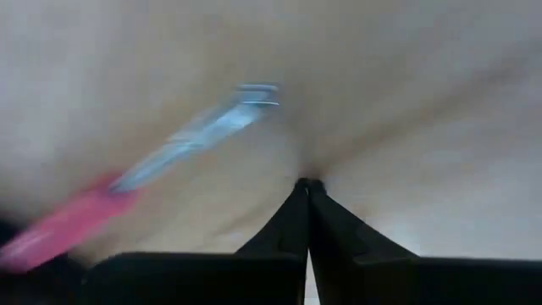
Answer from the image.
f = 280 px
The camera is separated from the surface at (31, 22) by 4 inches.
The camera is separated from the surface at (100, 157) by 5 inches.
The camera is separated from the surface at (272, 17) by 3 inches.
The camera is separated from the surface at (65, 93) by 4 inches.
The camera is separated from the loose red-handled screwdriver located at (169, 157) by 5 inches.
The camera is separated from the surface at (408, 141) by 4 inches.
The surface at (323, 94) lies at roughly 4 inches from the camera.
